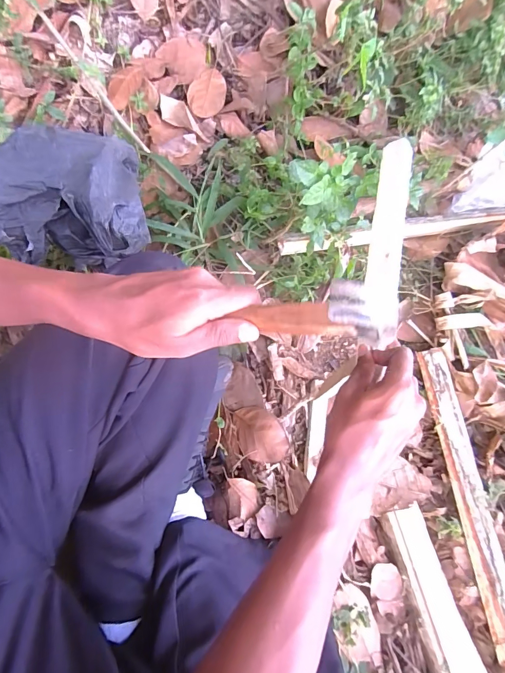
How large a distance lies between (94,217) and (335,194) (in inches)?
11.63

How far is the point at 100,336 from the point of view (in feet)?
0.94

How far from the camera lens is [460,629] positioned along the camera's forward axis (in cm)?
46.7

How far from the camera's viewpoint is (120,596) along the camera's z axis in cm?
40.8

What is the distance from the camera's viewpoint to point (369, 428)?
30.0 centimetres

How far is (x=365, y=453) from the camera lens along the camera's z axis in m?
0.30

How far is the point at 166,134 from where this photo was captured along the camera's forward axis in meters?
0.66

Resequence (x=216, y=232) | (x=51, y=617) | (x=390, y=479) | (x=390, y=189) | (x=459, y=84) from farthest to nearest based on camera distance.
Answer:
(x=459, y=84), (x=216, y=232), (x=390, y=479), (x=390, y=189), (x=51, y=617)

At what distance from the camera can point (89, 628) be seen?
0.37m

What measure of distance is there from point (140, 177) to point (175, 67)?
244 mm

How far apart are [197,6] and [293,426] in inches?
31.29

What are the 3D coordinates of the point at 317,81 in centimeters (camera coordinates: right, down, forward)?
(11.7, -46.0, 66.4)

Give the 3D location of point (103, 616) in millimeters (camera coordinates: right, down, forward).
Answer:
(-164, 309, 406)

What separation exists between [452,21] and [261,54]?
404mm

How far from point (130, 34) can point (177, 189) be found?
1.025 feet

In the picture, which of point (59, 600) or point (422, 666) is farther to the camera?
point (422, 666)

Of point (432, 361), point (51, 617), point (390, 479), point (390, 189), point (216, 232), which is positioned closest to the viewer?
point (51, 617)

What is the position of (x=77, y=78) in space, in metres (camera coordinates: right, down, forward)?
(-0.292, -0.432, 0.615)

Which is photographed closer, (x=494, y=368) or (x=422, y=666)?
(x=422, y=666)

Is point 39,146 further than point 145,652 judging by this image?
Yes

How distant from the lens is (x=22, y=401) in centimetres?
38.4

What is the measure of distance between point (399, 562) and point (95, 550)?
392mm

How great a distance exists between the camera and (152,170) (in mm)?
612
